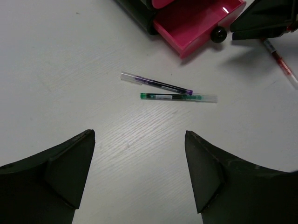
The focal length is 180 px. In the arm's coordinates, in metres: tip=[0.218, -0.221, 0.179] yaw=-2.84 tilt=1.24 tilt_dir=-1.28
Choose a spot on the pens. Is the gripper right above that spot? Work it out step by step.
Pens: at (155, 82)
Where the gripper would land: (140, 159)
Error right in the picture ≈ 0.027 m
Error up in the picture ≈ 0.140 m
Picture right, in the arm's axes = (cos(yaw), sin(yaw)) = (cos(-2.84), sin(-2.84)) = (-0.955, -0.297)
Picture up, in the arm's axes = (-sin(yaw), cos(yaw)) = (0.297, -0.955)
Move = error right × picture right + error up × picture up = 0.027 × (-0.955, -0.297) + 0.140 × (0.297, -0.955) = (0.016, -0.142) m
Goal = tip + move = (0.218, -0.221) + (0.016, -0.142) = (0.234, -0.363) m
Distance to move = √(0.016² + (-0.142)²) = 0.143 m
Lined up (within 0.02 m)? 0.143 ≥ 0.02, so no
